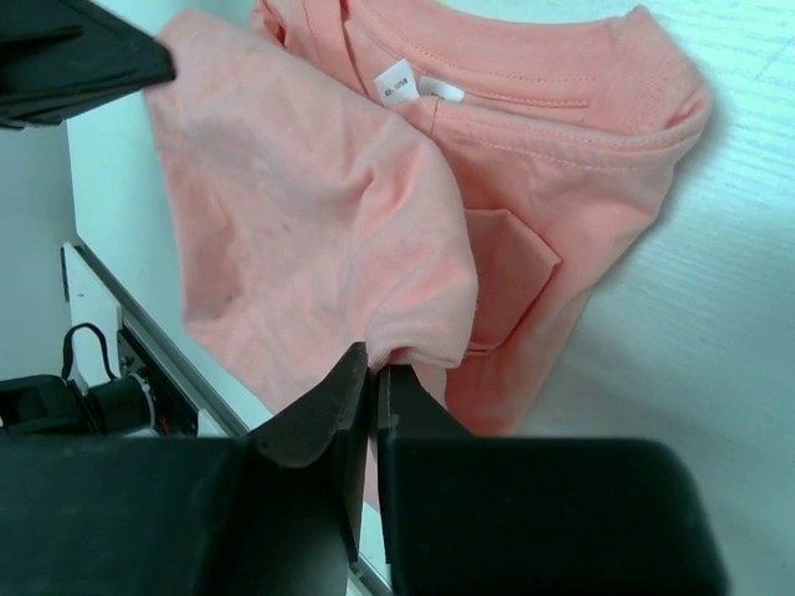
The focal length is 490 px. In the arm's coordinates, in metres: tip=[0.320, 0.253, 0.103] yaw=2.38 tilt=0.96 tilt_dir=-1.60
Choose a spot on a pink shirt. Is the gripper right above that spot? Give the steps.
Pink shirt: pixel (332, 220)
Spot straight below the gripper: (507, 316)
Gap right in the picture ≈ -0.067 m
Gap up in the picture ≈ 0.037 m
Picture right, in the arm's axes = (cos(yaw), sin(yaw)) = (cos(2.38), sin(2.38)) = (-0.724, 0.690)
Picture up, in the arm's axes = (-sin(yaw), cos(yaw)) = (-0.690, -0.724)
Move = gap right * picture right + gap up * picture up = -0.067 * (-0.724, 0.690) + 0.037 * (-0.690, -0.724) = (0.023, -0.073) m
Goal = tip + move = (0.320, 0.253) + (0.023, -0.073) = (0.343, 0.180) m
Distance to move = sqrt(0.023^2 + (-0.073)^2) = 0.077 m
Lined up (within 0.02 m)? 0.077 >= 0.02, so no
